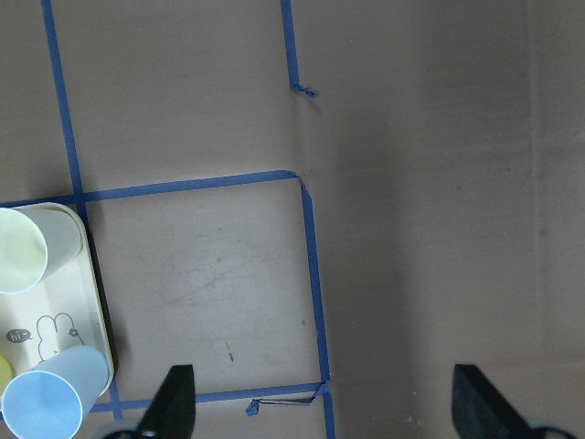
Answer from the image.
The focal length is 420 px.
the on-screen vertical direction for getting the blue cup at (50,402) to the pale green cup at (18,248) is up
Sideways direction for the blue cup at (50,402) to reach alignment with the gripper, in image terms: right.
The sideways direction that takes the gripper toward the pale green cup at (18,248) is left.
